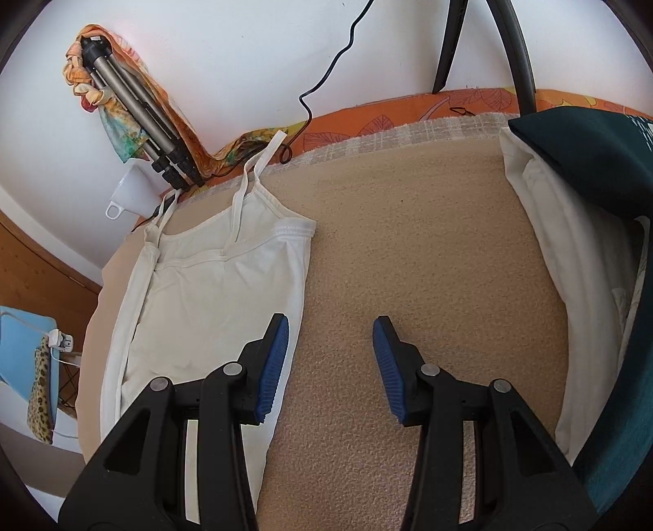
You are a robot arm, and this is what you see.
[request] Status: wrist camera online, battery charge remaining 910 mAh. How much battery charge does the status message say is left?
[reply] 910 mAh
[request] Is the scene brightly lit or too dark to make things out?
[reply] Brightly lit
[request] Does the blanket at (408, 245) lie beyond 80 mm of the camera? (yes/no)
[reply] Yes.
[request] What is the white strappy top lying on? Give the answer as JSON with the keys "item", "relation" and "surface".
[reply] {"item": "white strappy top", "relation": "on", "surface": "tan fabric cover"}
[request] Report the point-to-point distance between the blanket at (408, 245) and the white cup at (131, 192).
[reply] 472 mm.
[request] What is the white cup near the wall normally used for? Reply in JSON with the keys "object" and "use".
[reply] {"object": "white cup", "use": "holding drinks"}
